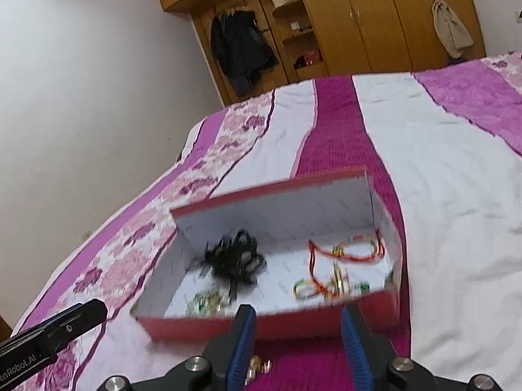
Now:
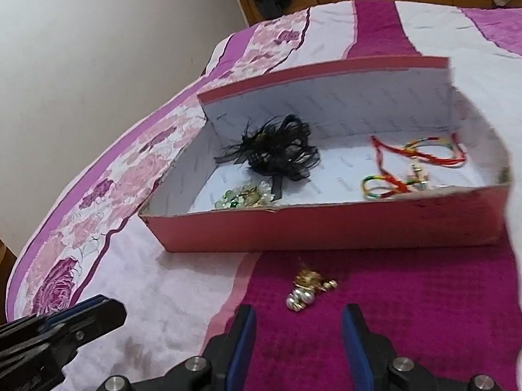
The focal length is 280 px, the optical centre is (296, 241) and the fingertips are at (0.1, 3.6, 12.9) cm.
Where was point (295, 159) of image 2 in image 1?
[246, 268]
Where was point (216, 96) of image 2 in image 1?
[184, 212]
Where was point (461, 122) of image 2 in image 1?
[380, 222]
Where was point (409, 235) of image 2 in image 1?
[321, 330]
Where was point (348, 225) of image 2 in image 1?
[279, 325]
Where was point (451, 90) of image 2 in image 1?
[371, 195]
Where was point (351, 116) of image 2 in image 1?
[292, 224]
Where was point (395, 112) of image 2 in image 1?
[328, 218]
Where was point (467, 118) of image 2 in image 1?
[383, 220]
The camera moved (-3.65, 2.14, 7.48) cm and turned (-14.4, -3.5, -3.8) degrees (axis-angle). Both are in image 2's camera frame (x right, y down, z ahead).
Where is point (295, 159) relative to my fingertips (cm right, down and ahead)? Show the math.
Same point in image 1: (246, 268)
Lens distortion: too large to triangulate
Depth ~ 24.2 cm
Right of the camera ~ -0.1 cm
Down from the camera ~ -7.3 cm
From the fingertips = (right, down, depth) - fingertips = (-0.1, -7.3, 24.2) - (0.1, 3.6, 12.9) = (-0.2, -10.9, 11.3) cm
Between the fingers? no
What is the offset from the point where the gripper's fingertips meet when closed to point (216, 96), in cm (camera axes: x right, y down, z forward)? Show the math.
Same point in image 1: (184, 212)
Lens distortion: too large to triangulate
Depth ~ 27.0 cm
Right of the camera ~ -8.8 cm
Down from the camera ~ -16.0 cm
From the fingertips = (right, down, depth) - fingertips = (-8.8, -16.0, 27.0) - (0.1, 3.6, 12.9) = (-8.9, -19.6, 14.1) cm
Between the fingers? no
